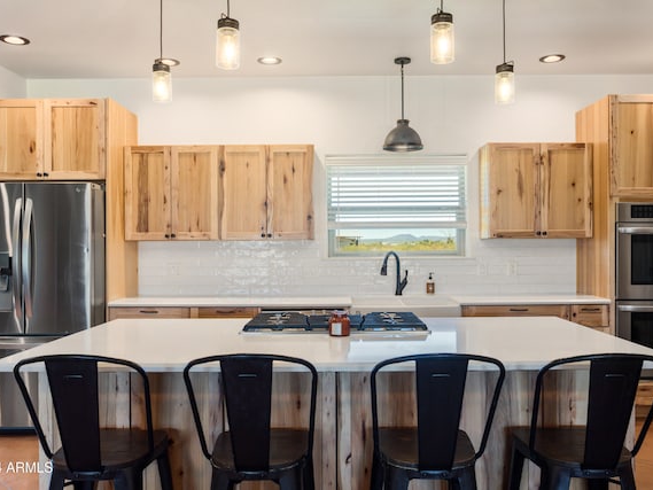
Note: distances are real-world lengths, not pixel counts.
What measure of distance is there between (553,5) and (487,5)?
0.40 meters

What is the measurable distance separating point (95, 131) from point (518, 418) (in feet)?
11.5

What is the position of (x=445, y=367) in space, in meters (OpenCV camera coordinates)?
(0.37, 0.38, 1.67)

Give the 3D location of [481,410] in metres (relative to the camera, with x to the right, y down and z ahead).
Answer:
(0.62, 0.67, 2.17)

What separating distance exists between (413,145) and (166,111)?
215 cm

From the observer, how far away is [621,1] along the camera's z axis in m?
3.15

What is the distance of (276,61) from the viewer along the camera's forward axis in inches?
165

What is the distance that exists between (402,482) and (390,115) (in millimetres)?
3409

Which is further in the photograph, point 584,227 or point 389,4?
point 584,227

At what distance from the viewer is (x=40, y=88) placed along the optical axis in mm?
4664

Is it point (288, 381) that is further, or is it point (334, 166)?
point (334, 166)

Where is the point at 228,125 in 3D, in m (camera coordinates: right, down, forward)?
(-0.83, -1.02, 4.65)

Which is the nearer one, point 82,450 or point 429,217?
point 82,450

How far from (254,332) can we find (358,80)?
9.37 feet

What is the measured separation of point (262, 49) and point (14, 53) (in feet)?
6.03

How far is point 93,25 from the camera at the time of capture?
3.51 metres

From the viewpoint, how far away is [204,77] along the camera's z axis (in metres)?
4.63

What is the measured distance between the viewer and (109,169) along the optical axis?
412 cm

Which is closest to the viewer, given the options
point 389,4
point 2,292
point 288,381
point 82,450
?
point 82,450

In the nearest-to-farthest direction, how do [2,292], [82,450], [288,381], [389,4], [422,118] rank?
[82,450], [288,381], [389,4], [2,292], [422,118]

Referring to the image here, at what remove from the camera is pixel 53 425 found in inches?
86.3

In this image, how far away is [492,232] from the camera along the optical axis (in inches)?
167

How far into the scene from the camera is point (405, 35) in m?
3.67
